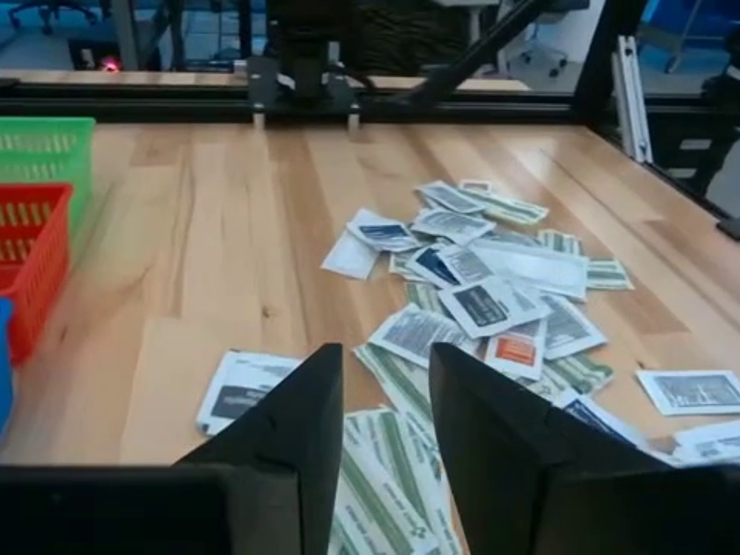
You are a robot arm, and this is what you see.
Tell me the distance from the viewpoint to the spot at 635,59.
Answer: 23.2 inches.
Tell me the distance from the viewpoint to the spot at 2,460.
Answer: 8.5 inches.
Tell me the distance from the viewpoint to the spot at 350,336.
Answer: 12.0 inches.
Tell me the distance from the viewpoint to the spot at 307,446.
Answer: 2.5 inches.
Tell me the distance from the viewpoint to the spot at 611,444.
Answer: 2.5 inches.
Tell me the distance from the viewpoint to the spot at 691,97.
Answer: 28.1 inches.
